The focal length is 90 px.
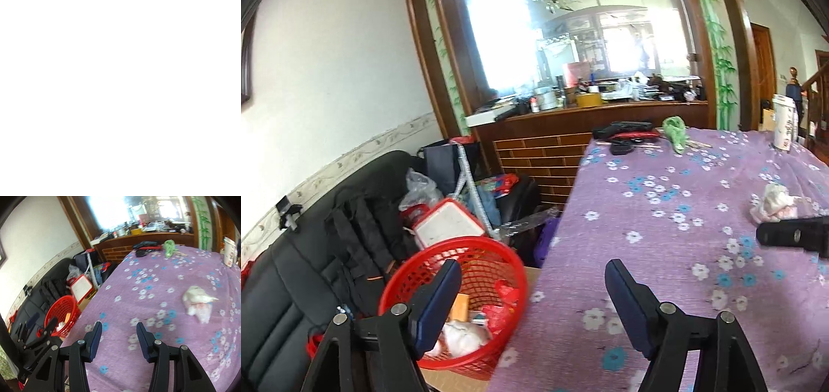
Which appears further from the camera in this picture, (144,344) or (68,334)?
(68,334)

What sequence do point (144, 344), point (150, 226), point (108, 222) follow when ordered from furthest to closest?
point (108, 222) > point (150, 226) > point (144, 344)

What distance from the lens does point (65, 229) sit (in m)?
1.009

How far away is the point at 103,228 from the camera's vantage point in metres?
1.003

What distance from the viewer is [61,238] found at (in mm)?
1033

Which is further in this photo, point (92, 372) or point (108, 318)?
point (108, 318)

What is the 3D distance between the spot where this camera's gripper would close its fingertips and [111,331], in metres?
0.137

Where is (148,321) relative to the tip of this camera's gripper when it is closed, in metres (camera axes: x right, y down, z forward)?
(0.077, 0.022, 0.107)

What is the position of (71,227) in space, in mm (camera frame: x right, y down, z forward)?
(-838, -1265, 1072)

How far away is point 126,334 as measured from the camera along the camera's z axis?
0.764 feet

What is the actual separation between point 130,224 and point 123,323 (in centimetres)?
99.6

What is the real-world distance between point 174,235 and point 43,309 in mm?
1578

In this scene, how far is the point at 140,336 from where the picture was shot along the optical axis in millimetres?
96

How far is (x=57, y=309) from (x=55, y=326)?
32.7 centimetres

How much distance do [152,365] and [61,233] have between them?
5.930ft

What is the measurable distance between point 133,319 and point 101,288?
0.692 feet

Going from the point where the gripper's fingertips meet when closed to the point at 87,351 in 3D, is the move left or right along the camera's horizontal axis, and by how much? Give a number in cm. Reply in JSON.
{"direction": "left", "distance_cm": 2.9}

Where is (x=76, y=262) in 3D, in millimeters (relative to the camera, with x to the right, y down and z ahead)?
(-569, -505, 1067)

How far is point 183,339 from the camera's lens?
0.168 m

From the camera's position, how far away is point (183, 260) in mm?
360

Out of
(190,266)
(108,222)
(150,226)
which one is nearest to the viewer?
(190,266)

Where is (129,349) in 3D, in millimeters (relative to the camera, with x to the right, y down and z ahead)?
(26, 121, 203)

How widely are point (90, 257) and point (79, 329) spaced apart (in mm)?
1029

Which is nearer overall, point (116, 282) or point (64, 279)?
point (116, 282)

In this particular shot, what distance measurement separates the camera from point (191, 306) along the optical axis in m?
0.183

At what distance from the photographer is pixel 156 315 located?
0.241m

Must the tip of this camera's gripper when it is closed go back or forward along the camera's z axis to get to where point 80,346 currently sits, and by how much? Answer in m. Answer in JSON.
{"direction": "back", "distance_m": 0.060}
